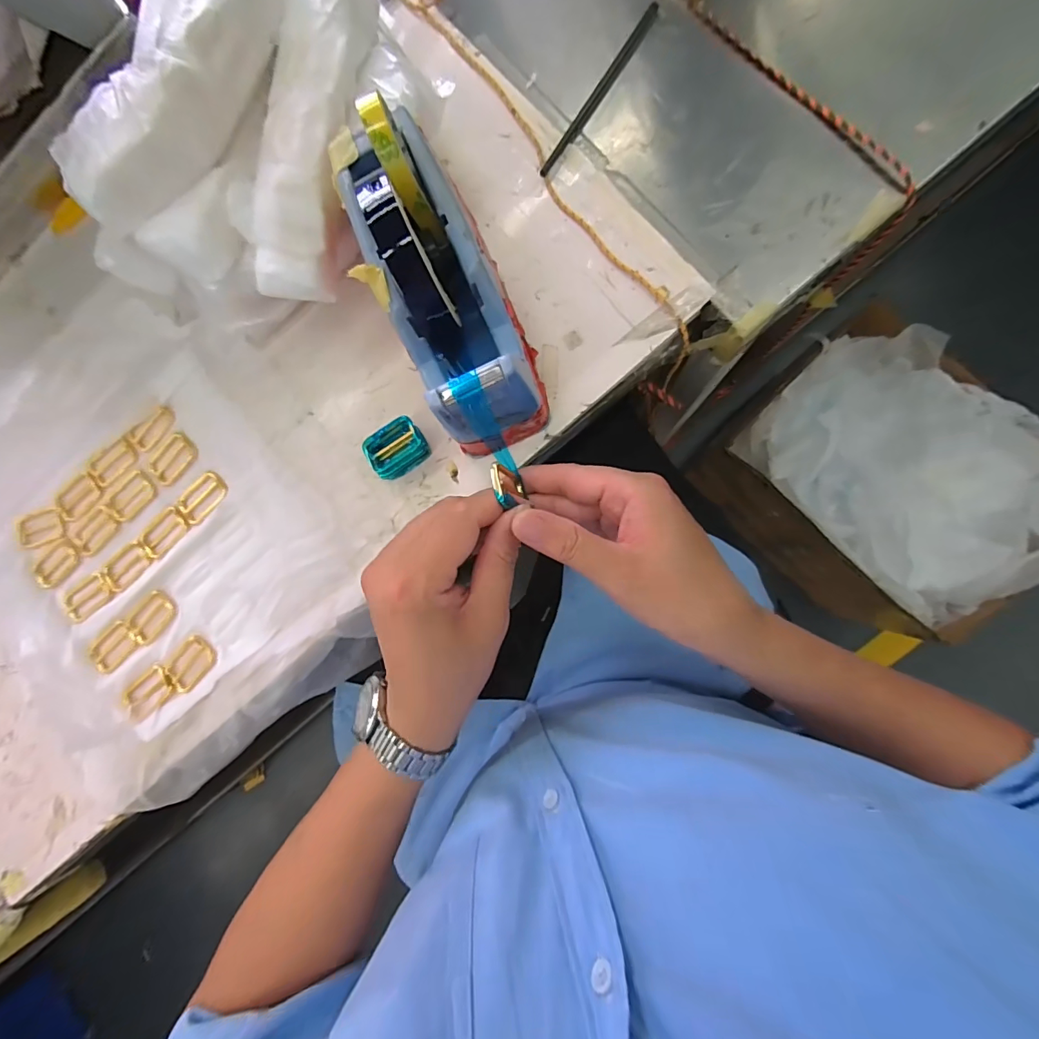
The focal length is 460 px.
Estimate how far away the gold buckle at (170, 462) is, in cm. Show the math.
Edges: (191, 439), (155, 478)
Physical size: about 4.6 cm
Size in pixels = sqrt((191 - 155)^2 + (478 - 439)^2) = 53 px
Depth = focal length * physical size / size in pixels = 460 * 4.6 / 53 = 39.9 cm
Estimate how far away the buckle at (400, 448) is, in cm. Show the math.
Edges: (370, 465), (422, 433)
Physical size: about 4.8 cm
Size in pixels = sqrt((422 - 370)^2 + (465 - 433)^2) = 61 px
Depth = focal length * physical size / size in pixels = 460 * 4.8 / 61 = 36.2 cm
